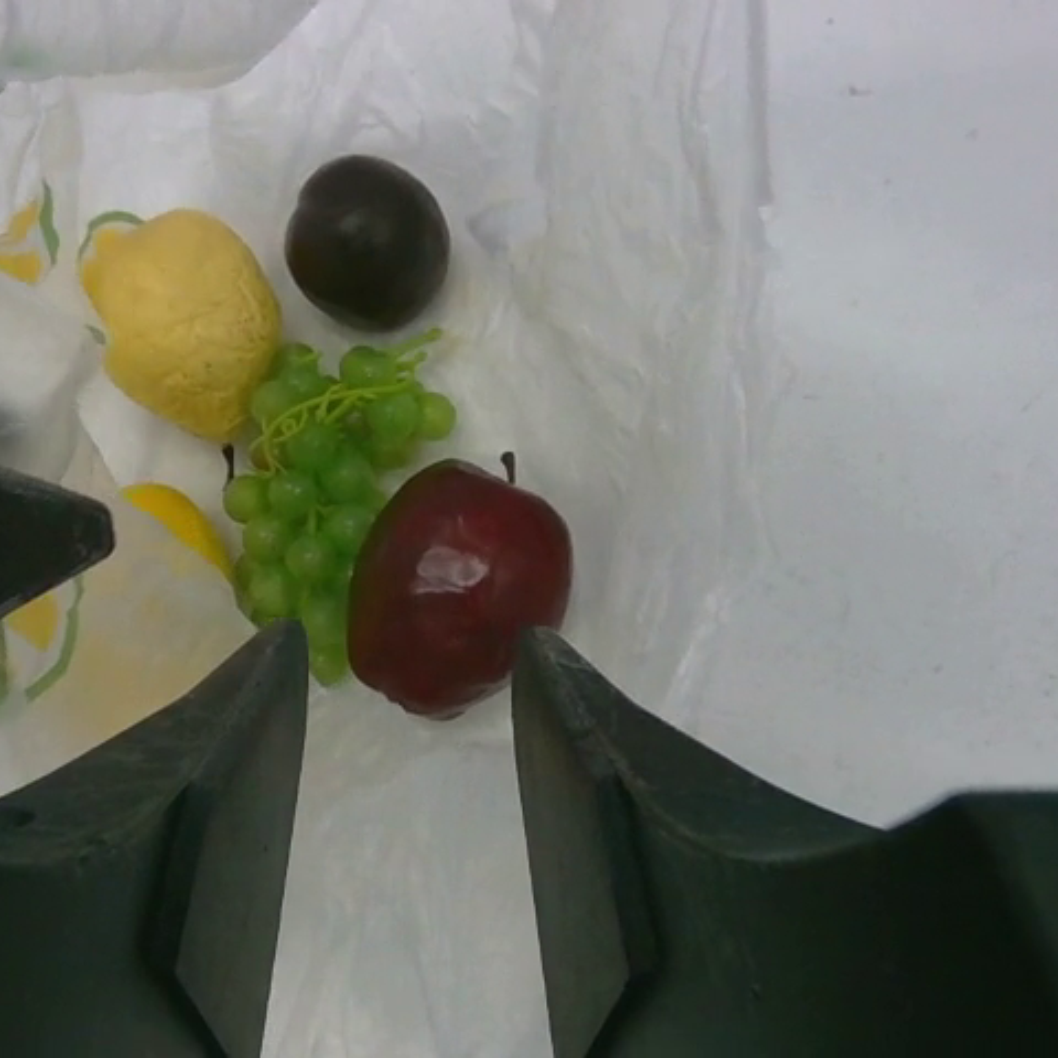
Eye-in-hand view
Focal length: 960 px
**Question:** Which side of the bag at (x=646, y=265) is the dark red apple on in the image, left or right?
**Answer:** left

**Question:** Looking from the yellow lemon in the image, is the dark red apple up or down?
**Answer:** down

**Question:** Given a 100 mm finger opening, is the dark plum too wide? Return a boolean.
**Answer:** false

